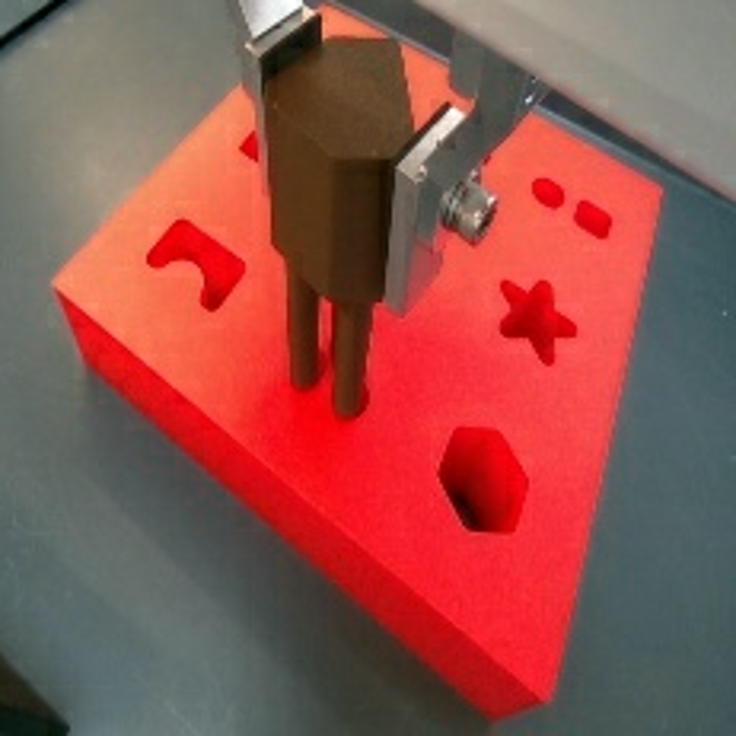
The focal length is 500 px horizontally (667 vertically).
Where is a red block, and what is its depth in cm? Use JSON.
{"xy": [441, 536], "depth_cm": 17.9}
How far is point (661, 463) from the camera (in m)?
0.257
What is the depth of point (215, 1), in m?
0.414
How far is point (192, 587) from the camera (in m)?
0.211
